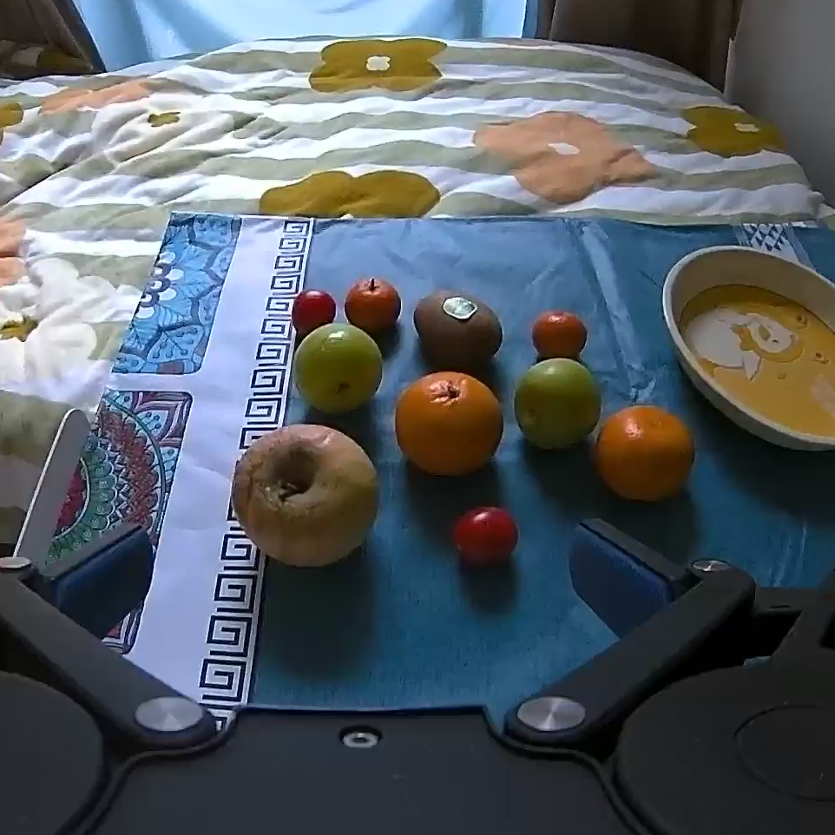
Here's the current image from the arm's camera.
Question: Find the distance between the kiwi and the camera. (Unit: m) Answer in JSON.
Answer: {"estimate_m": 0.411}

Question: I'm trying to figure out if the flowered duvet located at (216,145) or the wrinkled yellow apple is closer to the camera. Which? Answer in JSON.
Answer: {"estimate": "wrinkled yellow apple"}

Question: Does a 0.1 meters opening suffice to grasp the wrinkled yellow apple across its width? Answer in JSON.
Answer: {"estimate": true}

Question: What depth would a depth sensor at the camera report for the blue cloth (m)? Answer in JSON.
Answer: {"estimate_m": 0.309}

